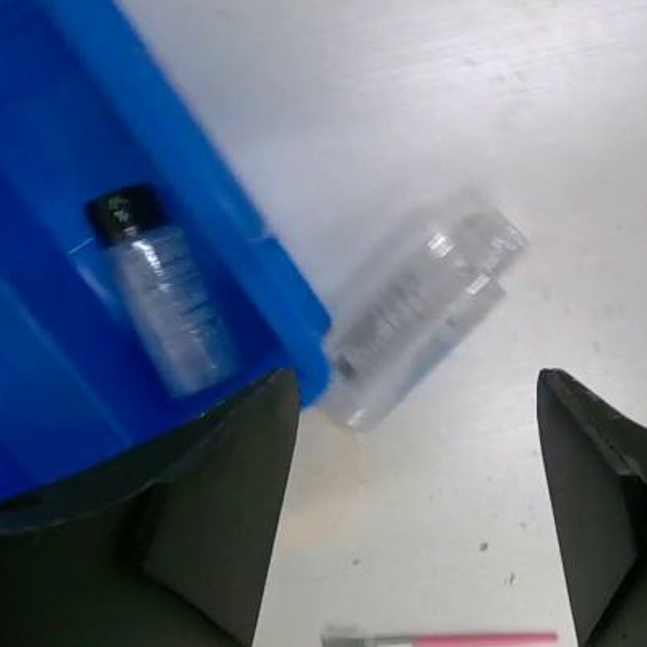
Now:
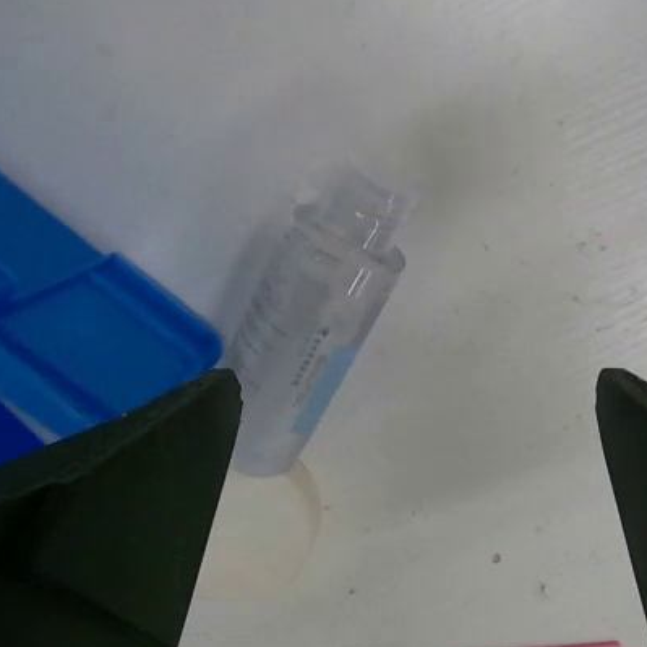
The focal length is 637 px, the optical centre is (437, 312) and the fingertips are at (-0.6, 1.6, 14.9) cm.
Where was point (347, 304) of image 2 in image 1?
[467, 305]
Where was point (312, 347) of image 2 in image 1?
[436, 331]
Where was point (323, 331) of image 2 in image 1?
[447, 320]
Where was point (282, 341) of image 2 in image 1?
[416, 320]
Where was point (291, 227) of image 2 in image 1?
[431, 241]
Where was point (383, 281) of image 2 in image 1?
[494, 295]
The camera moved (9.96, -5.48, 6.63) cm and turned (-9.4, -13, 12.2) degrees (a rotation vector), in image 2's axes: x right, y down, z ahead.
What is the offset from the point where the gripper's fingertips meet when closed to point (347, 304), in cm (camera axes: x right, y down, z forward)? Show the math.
Same point in image 1: (467, 305)
Lens distortion: small
Without the rotation = (467, 305) rotated by (9.4, 13, -12.2) degrees = (603, 175)
Parallax in x = 603 - 347 = 256 px
Pixels from centre = 603 - 437 = 166 px
Depth = (focal length * move right - pixels from centre * move ahead) / parallax = (637 * 9.96 - 166 * 6.63) / 256 = (6344.52 - 1100.58) / 256 = 5243.94 / 256 = 20.5 cm
Right of the camera = (x - centre x) * depth / focal length = (347 - 437) * 20.5 / 637 = -2.9 cm
Down from the camera = (y - centre y) * depth / focal length = (304 - 312) * 20.5 / 637 = -0.3 cm
From the fingertips = (right, down, depth) - fingertips = (-2.9, -0.3, 20.5) - (-0.6, 1.6, 14.9) = (-2.3, -1.9, 5.6) cm
Is that point where the fingertips would close? no
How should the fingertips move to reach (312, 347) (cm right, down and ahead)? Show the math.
Same point in image 1: (436, 331)
Lens distortion: small
Without the rotation = (436, 331) rotated by (9.4, 13, -12.2) degrees = (576, 209)
Parallax in x = 576 - 312 = 264 px
Pixels from centre = 576 - 437 = 139 px
Depth = (focal length * move right - pixels from centre * move ahead) / parallax = (637 * 9.96 - 139 * 6.63) / 264 = (6344.52 - 921.57) / 264 = 5422.95 / 264 = 20.5 cm
Right of the camera = (x - centre x) * depth / focal length = (312 - 437) * 20.5 / 637 = -4.0 cm
Down from the camera = (y - centre y) * depth / focal length = (347 - 312) * 20.5 / 637 = 1.1 cm
From the fingertips = (right, down, depth) - fingertips = (-4.0, 1.1, 20.5) - (-0.6, 1.6, 14.9) = (-3.4, -0.5, 5.6) cm
Is that point where the fingertips would close? no
